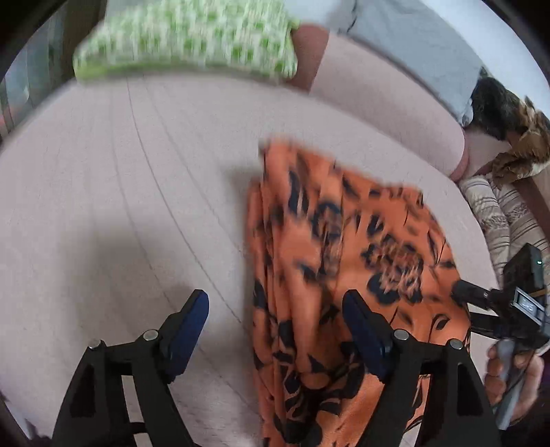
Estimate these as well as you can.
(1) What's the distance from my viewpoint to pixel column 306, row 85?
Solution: 470 mm
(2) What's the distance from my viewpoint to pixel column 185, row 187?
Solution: 175 mm
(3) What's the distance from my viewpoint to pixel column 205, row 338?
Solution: 120 mm
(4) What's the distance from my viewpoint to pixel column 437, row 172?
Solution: 519 mm
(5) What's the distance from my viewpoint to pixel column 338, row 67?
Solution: 427 mm
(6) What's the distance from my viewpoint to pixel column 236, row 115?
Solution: 265 mm
